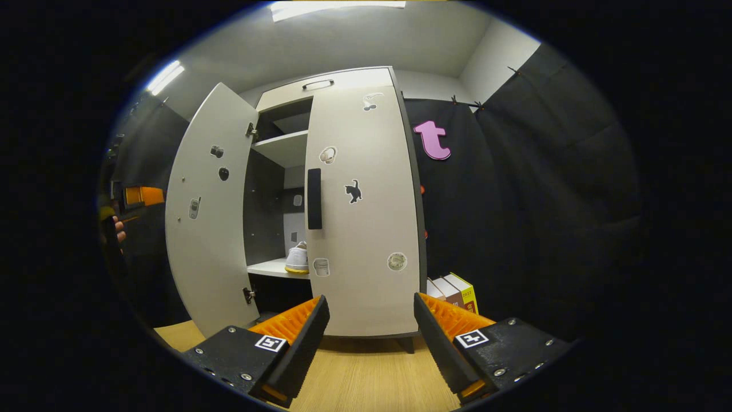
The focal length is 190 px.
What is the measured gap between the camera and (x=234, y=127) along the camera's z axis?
1.297 feet

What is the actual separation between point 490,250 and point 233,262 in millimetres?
1055

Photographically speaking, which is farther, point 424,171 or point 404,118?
point 424,171

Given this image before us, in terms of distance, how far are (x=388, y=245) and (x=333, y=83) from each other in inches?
24.43

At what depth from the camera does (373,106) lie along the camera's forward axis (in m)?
0.443

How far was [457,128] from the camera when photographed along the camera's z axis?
884 millimetres

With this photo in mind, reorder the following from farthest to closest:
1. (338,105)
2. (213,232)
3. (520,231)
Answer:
1. (520,231)
2. (338,105)
3. (213,232)

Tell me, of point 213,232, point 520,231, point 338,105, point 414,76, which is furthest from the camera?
point 414,76

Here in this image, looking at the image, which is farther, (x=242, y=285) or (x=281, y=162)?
(x=281, y=162)

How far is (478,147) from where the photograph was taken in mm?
838

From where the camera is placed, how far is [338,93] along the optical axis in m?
0.468

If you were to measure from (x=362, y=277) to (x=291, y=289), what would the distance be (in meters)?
0.477

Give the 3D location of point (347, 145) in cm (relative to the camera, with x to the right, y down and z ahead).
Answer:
(-4.8, -18.4, 43.1)

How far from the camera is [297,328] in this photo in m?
0.093

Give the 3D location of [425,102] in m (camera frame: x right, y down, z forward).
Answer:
(0.367, -0.778, 0.931)

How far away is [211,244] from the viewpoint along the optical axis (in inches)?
13.05

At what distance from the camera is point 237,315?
0.344 m

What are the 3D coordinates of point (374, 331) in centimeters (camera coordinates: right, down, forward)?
(1.9, 34.7, 37.2)

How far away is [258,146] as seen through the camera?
20.36 inches

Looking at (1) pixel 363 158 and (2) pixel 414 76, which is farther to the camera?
(2) pixel 414 76

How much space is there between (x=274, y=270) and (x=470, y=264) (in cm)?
83.7

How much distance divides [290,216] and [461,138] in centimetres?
100.8

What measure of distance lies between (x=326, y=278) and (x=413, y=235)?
0.760ft
